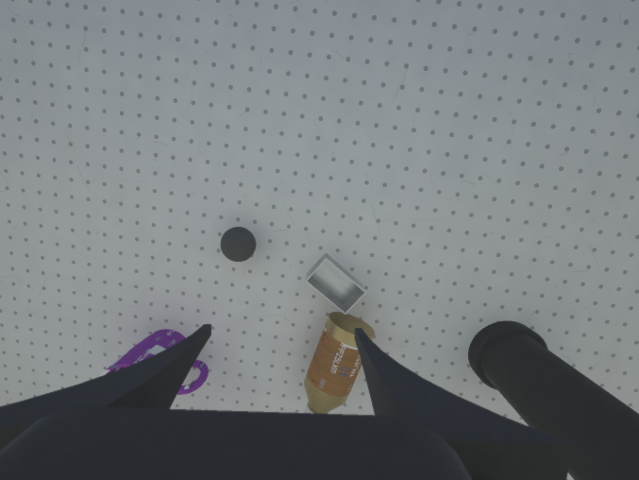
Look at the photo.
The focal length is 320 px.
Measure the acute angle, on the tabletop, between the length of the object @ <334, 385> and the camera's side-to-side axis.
approximately 71°
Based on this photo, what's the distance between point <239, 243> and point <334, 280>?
approximately 13.1cm
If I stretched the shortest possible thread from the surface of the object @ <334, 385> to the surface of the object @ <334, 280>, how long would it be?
approximately 0.9cm
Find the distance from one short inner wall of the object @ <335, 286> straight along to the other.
approximately 6.1cm
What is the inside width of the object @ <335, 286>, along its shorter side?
approximately 3.5cm
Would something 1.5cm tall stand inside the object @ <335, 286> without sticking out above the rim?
yes
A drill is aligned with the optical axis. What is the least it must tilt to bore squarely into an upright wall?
approximately 81°
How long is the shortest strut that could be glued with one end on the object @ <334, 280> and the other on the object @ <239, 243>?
approximately 7.1cm
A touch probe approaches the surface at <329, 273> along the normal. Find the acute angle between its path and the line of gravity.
approximately 0°
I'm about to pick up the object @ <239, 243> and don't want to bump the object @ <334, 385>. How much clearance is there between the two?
approximately 12.0cm
